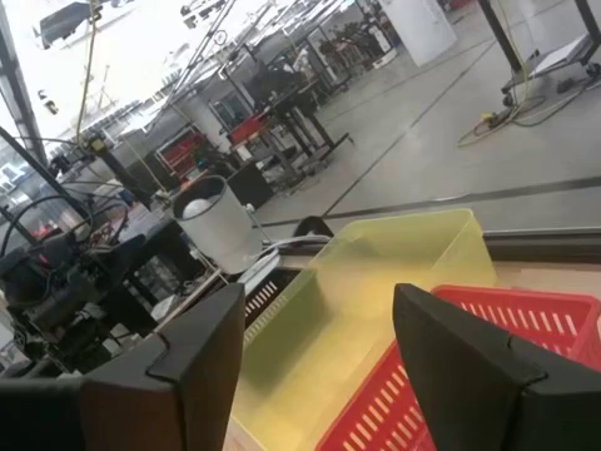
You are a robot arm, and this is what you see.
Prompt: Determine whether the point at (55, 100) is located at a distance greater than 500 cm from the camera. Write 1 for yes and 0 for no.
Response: 0

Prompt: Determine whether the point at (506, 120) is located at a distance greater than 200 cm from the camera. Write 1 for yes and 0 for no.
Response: 1

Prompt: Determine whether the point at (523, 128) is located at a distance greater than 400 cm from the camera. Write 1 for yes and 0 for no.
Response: 0

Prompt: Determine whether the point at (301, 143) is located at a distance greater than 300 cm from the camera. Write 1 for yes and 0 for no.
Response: 1

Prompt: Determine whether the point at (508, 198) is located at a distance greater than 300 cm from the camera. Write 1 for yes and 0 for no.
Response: 0

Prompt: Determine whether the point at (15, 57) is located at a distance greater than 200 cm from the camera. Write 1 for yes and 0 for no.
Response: 1

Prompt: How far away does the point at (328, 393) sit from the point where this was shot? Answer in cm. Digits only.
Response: 38

